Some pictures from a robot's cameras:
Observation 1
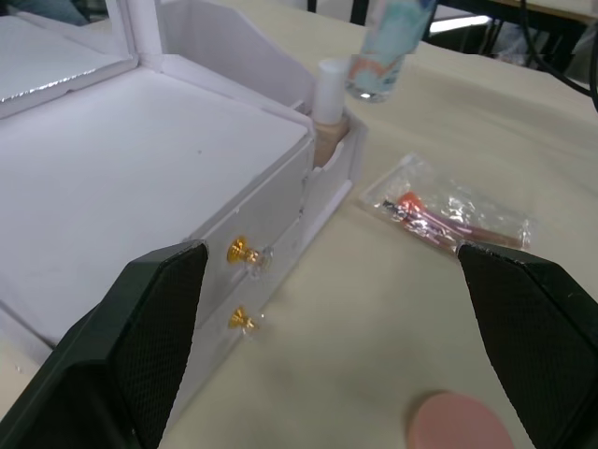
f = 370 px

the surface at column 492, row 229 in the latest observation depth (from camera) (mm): 357
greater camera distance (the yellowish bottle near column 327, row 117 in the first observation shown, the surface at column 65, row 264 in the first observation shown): yellowish bottle near column 327, row 117 in the first observation shown
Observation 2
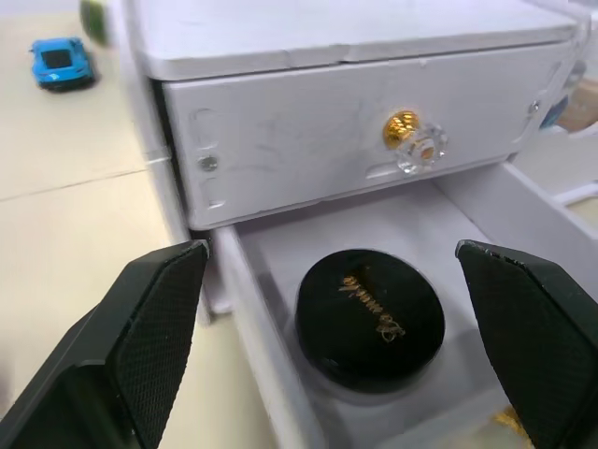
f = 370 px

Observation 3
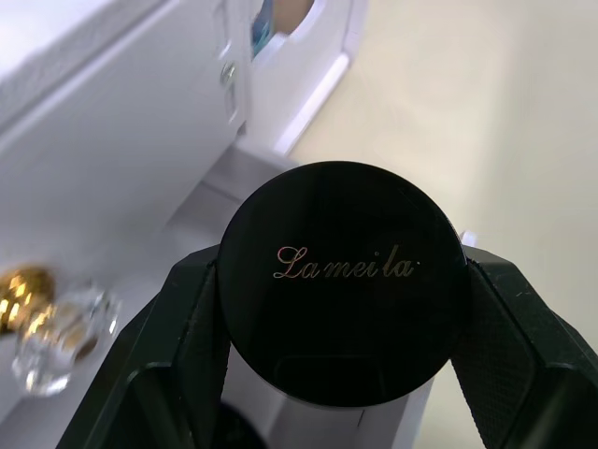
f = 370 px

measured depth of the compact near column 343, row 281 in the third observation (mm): 74
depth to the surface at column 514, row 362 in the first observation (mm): 75
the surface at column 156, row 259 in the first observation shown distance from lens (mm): 77
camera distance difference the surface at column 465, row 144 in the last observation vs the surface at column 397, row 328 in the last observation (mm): 157
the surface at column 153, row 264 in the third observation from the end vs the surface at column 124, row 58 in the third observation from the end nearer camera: surface at column 153, row 264 in the third observation from the end
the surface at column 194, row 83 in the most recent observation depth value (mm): 90
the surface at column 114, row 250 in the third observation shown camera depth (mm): 91
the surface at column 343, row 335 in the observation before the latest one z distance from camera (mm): 111
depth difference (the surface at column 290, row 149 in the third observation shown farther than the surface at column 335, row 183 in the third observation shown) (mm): 129
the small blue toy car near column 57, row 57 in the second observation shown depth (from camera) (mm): 342
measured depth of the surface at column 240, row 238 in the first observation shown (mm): 166
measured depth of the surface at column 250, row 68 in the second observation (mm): 97
